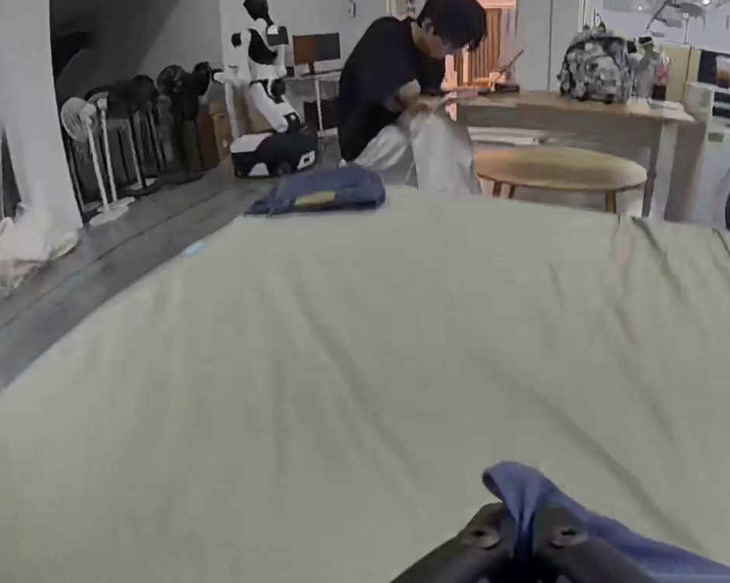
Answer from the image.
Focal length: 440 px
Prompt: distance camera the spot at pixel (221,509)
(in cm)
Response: 33.1

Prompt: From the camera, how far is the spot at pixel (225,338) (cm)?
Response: 53.8

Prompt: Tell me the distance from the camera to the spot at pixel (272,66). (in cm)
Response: 345.9

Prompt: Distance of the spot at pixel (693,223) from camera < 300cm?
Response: yep

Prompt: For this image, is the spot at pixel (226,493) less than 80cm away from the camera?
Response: yep

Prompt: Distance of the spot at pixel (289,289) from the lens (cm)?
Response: 61.9

